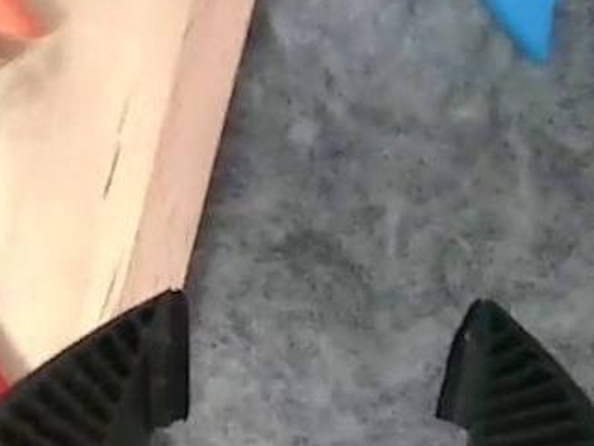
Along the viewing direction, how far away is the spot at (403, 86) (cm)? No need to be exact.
The depth is 15 cm.

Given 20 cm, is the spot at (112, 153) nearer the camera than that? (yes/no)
Yes

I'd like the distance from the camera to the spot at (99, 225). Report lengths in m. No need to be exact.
Close to 0.15 m.

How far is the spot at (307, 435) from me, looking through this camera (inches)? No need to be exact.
The camera is 6 in from the spot at (307, 435).

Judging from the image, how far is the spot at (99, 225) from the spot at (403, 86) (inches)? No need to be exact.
2 in

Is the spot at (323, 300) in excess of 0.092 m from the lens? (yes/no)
Yes

